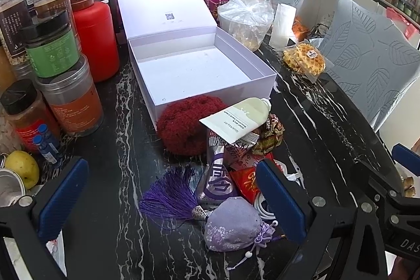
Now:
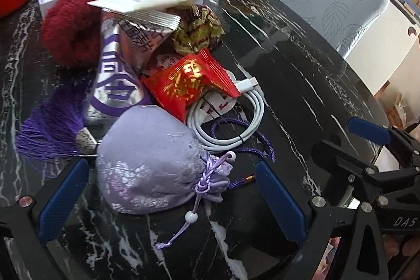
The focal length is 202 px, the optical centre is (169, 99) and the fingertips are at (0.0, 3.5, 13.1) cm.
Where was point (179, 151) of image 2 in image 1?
[251, 223]
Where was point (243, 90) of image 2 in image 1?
[291, 181]
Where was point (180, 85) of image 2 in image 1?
[254, 183]
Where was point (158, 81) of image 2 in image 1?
[240, 176]
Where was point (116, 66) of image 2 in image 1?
[221, 173]
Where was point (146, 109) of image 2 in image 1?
[236, 200]
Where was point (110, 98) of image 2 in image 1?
[216, 190]
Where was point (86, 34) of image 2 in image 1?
[194, 136]
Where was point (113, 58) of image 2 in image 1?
[220, 168]
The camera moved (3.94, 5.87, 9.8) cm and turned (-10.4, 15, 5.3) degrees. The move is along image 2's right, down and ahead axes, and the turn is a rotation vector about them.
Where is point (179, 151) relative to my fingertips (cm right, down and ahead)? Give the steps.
Match in image 1: (251, 223)
Lens distortion: too large to triangulate
Depth by eye ≈ 10.1 cm
Right of the camera = (x - centre x) * depth / focal length = (179 - 169) * 10.1 / 202 = 0.5 cm
Down from the camera = (y - centre y) * depth / focal length = (151 - 99) * 10.1 / 202 = 2.6 cm
From the fingertips = (right, down, depth) - fingertips = (0.5, 2.6, 10.1) - (0.0, 3.5, 13.1) = (0.5, -0.9, -3.0) cm
Between the fingers? maybe
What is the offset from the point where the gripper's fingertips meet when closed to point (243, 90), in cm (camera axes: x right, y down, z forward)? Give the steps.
Match in image 1: (291, 181)
Lens distortion: too large to triangulate
Depth by eye ≈ 15.9 cm
Right of the camera ≈ 6.1 cm
Down from the camera ≈ -0.7 cm
From the fingertips = (right, down, depth) - fingertips = (6.1, -0.7, 15.9) - (0.0, 3.5, 13.1) = (6.1, -4.2, 2.8) cm
Between the fingers? no
